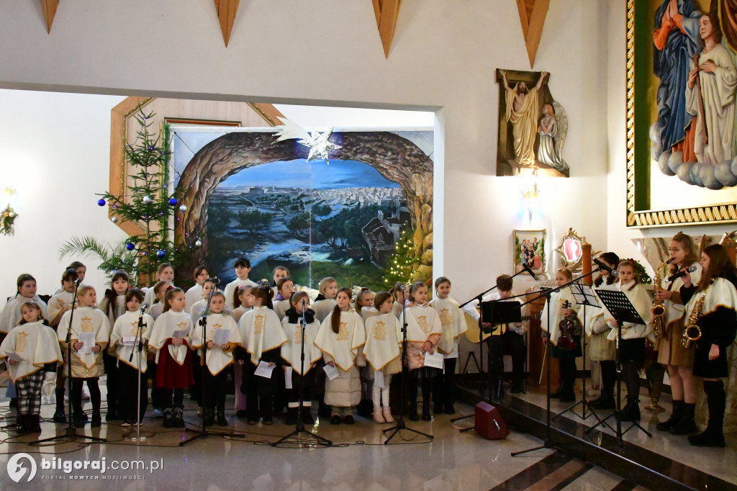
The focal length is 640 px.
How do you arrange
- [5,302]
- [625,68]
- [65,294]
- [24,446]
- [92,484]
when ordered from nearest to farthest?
[92,484] < [24,446] < [65,294] < [625,68] < [5,302]

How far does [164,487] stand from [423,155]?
9259 mm

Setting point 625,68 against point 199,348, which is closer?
point 199,348

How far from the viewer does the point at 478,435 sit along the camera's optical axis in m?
6.72

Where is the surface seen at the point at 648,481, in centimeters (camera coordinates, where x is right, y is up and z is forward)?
(223, -188, 511)

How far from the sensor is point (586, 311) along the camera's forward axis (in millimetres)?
7598

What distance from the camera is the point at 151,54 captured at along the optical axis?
845 cm

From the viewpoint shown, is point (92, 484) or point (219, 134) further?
point (219, 134)

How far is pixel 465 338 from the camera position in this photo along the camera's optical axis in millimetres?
9195

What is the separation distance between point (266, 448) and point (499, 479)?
2.22 m

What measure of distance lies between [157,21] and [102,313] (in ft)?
13.2

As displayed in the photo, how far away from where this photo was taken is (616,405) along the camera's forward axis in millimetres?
7090

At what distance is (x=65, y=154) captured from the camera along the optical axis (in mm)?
12156

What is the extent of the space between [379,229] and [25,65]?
6985 millimetres

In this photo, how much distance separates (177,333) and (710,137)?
21.1 feet

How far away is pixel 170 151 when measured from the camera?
12258 millimetres

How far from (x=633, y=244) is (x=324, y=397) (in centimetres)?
477

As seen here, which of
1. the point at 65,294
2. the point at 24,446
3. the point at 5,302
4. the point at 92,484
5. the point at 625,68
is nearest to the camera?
the point at 92,484

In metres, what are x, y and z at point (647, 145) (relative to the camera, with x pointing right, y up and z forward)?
(3.80, 1.36, 8.73)

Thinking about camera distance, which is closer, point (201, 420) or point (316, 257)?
point (201, 420)

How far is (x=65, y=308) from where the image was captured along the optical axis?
24.8ft

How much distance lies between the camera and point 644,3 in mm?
8773

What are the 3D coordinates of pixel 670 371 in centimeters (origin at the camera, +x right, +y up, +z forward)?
(297, -123, 629)
